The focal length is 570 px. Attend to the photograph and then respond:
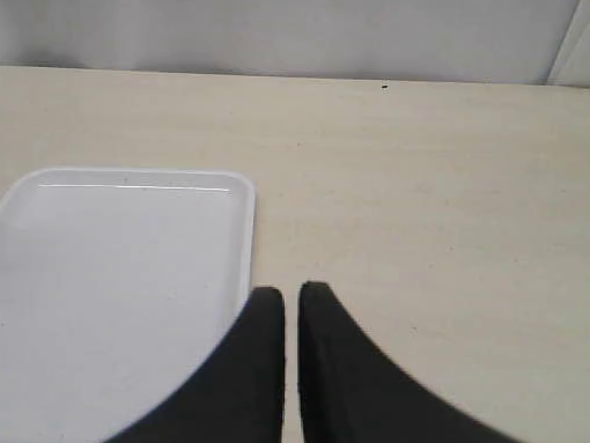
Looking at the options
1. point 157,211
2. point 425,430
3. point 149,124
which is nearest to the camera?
point 425,430

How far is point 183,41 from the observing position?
674mm

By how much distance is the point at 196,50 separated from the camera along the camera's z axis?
2.233 ft

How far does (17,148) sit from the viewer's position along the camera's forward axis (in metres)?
0.532

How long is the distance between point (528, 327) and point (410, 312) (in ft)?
0.242

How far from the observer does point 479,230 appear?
0.460m

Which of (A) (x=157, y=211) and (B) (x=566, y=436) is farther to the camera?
(A) (x=157, y=211)

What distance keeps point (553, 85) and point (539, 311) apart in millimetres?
391

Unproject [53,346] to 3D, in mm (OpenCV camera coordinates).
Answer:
(-147, 76, 348)

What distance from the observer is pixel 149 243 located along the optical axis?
42.8 cm

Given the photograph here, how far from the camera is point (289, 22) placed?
654 millimetres

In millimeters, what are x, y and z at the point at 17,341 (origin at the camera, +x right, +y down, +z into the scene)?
(-170, 74, 350)

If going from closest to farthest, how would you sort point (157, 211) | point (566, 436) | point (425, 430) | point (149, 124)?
point (425, 430) < point (566, 436) < point (157, 211) < point (149, 124)

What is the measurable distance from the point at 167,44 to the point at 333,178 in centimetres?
30.8

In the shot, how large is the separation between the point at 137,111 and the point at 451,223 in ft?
1.137

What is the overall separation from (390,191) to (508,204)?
0.318ft

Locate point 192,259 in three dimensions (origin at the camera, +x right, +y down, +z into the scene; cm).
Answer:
(-7.5, 2.8, 41.5)

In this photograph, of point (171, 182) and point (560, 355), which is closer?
point (560, 355)

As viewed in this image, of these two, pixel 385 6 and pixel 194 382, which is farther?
pixel 385 6

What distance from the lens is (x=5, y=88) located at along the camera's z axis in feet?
2.086

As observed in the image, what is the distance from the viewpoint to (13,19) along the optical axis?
0.664 meters

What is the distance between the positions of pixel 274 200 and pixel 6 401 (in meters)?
0.247

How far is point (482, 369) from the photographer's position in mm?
352
